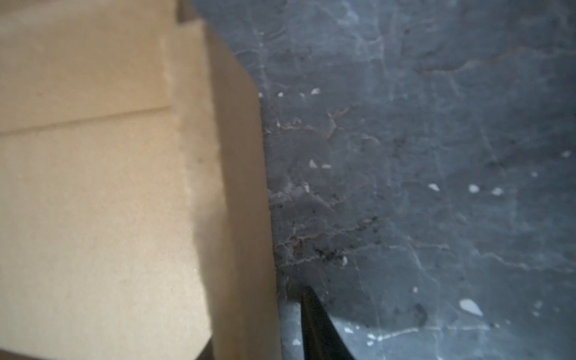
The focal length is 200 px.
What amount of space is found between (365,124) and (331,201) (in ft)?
0.106

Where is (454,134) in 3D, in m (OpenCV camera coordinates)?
(0.067, -0.016, 0.075)

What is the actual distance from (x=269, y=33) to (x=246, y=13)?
1.2cm

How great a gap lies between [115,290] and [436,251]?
16.4cm

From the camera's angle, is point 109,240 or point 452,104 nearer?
point 452,104

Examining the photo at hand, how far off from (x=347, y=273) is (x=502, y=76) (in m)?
0.089

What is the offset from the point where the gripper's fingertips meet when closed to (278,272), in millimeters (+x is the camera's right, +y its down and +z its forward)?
(3, -9, 4)

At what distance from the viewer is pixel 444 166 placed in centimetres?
7.8

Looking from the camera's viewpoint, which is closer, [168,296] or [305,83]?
[305,83]

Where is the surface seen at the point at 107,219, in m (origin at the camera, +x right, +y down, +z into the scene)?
(-0.090, 0.019, 0.109)

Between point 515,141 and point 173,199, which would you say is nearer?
point 515,141

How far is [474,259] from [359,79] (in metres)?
0.081

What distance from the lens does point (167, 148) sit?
9.7 cm

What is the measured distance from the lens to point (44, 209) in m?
0.116

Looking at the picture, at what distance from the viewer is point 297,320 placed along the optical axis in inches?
3.94

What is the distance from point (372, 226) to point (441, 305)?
43mm

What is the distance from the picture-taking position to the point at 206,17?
86mm

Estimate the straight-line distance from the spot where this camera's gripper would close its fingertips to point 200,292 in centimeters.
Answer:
4.0

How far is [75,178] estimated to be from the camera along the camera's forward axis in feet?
0.357

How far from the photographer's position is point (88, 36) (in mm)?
48

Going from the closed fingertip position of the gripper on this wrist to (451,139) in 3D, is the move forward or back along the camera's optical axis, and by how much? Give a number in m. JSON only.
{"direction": "back", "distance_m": 0.018}

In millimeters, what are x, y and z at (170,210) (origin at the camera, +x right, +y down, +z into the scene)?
(-52, 14, 102)

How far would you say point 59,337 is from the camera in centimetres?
13.0

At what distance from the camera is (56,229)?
11.7 centimetres

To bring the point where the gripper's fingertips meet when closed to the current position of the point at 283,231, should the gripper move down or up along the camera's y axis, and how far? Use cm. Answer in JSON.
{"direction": "up", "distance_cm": 2.8}
